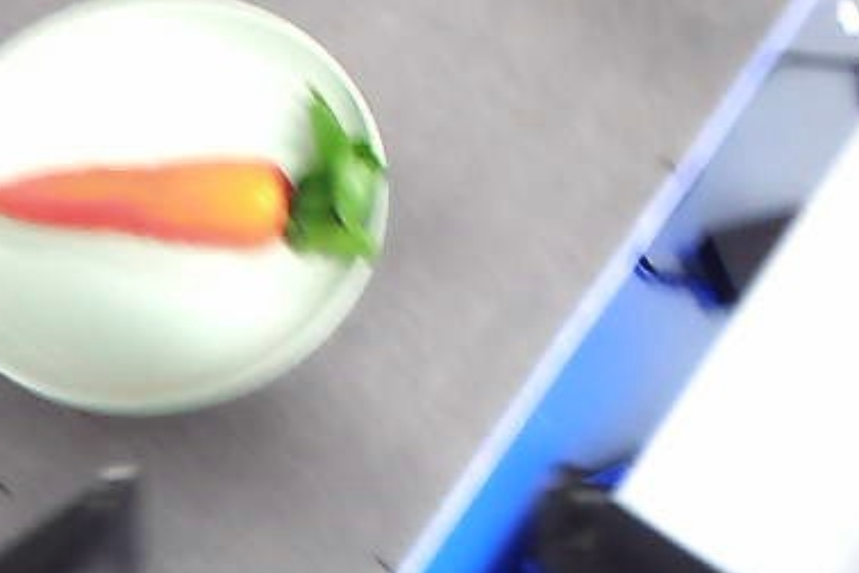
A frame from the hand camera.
Should the TCP slide left or right to align with the plate at (107, 324)?
Answer:
Left
What's the approach-axis offset to the carrot at (198, 201) from the fingertips in m? No need to be exact.
Answer:
Around 0.31 m
Relative to the gripper, is the carrot at (198, 201) on the left? (Y/N)
Answer:
Y
How far forward along the gripper's axis does the plate at (107, 324) sit relative to the gripper's fingertips in m? No need to be exact.
Answer:
Around 0.30 m
